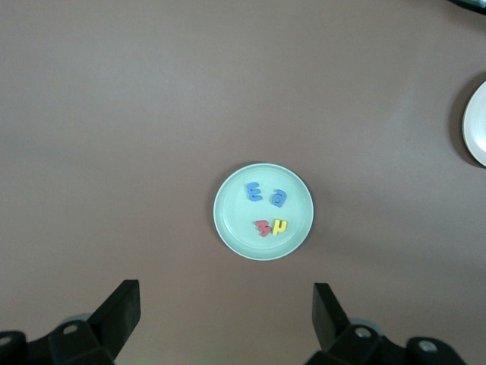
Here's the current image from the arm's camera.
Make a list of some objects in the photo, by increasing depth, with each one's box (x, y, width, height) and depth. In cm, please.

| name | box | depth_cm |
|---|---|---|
| blue letter | [272, 189, 15, 19] | 60.2 |
| blue letter | [246, 182, 17, 20] | 60.3 |
| turquoise plate | [213, 163, 101, 98] | 61.3 |
| yellow letter | [273, 219, 14, 16] | 61.4 |

